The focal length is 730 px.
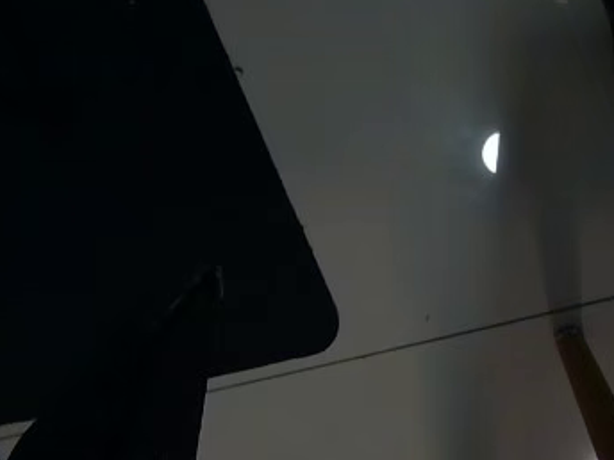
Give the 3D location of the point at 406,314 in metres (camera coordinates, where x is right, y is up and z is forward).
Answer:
(0.099, -0.083, 0.714)

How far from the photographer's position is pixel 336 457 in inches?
32.58

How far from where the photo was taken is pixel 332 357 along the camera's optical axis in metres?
0.756

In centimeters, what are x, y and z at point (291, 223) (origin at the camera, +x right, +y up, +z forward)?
(-1.2, 0.7, 68.4)

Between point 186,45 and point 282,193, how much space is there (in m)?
0.154

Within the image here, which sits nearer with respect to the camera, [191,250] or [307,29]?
[307,29]

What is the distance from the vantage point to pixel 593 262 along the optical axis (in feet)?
2.144

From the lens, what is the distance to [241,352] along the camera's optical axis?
0.771m

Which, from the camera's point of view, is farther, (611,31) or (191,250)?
(191,250)

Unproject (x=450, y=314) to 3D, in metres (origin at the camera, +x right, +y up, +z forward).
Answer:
(0.142, -0.082, 0.706)

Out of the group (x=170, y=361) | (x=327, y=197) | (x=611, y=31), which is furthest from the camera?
(x=327, y=197)

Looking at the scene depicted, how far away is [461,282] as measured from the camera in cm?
68.7

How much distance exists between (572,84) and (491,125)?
0.074m

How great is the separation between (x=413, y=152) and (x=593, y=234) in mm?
183

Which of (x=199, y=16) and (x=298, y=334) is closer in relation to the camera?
(x=199, y=16)

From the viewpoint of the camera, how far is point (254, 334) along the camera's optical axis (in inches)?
29.80

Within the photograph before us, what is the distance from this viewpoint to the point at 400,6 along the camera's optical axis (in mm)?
573

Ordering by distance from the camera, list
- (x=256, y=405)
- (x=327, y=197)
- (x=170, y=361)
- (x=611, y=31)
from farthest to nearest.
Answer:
(x=256, y=405)
(x=327, y=197)
(x=611, y=31)
(x=170, y=361)

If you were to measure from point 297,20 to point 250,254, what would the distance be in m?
0.230

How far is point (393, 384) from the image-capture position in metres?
0.761

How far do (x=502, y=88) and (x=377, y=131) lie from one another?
11.2 centimetres

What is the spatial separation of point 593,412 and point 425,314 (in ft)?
0.611

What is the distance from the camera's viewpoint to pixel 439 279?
2.258 feet
